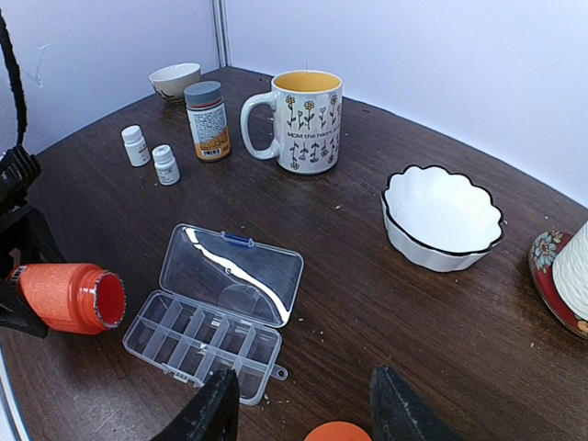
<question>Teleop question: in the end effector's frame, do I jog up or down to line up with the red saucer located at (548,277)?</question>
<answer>Down.</answer>
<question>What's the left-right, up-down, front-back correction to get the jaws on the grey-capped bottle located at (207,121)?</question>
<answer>125 millimeters to the left, 48 millimeters up, 349 millimeters forward.</answer>
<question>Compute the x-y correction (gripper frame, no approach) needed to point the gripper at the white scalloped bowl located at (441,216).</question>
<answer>165 millimeters to the right, 48 millimeters down.</answer>
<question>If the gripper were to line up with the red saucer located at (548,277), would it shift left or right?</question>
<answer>Right.</answer>
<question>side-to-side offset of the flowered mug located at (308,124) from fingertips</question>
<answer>9 millimeters to the right.</answer>
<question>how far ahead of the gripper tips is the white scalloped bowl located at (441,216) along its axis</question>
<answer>Roughly 252 millimeters.</answer>
